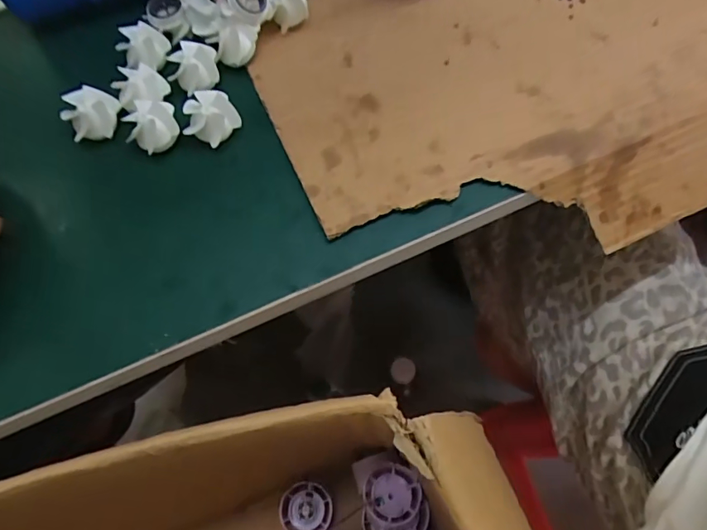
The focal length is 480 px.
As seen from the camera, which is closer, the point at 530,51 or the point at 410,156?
the point at 410,156

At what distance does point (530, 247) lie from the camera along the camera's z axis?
1.418 ft

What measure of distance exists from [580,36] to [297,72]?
0.624ft

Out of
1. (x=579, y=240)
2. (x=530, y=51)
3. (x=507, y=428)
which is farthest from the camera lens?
(x=507, y=428)

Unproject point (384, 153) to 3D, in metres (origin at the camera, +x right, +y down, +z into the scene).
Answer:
(0.019, -0.067, 0.290)

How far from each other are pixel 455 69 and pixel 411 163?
0.080m

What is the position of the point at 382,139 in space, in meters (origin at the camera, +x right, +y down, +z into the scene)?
(0.017, -0.077, 0.294)

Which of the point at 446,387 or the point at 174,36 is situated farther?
the point at 446,387

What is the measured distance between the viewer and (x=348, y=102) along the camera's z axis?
30.6 centimetres

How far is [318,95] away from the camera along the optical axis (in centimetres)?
30.8

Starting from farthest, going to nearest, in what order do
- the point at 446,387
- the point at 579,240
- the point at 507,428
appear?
the point at 446,387
the point at 507,428
the point at 579,240

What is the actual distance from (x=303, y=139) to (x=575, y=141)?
6.48 inches

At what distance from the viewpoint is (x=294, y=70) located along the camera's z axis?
0.316 meters

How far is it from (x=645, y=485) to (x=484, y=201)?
266 mm

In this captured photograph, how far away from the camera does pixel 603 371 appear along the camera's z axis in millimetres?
392

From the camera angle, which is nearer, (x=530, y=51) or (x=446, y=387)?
(x=530, y=51)

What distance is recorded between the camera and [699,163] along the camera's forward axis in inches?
11.82

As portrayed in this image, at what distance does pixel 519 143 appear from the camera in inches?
11.40

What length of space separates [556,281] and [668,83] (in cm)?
17.6

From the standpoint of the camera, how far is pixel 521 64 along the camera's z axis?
12.35 inches

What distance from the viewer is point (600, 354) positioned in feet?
1.260

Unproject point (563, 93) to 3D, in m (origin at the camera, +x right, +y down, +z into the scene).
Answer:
(0.132, -0.108, 0.303)

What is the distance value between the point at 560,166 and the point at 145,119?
0.248m
